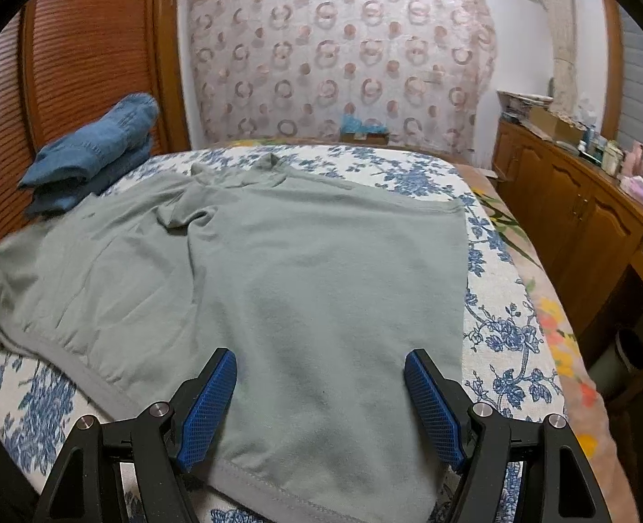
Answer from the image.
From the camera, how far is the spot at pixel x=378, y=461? About 82 mm.
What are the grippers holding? Nothing visible; both look open
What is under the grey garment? A blue-and-white floral sheet
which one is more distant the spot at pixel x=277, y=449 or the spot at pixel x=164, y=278 The spot at pixel x=164, y=278.
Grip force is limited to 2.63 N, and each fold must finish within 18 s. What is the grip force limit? The grip force limit is 2.63 N.
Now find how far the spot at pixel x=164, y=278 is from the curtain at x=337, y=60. About 1995 mm.
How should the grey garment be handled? Pinch an edge gently, avoid snagging
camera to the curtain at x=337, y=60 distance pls About 1585 mm.
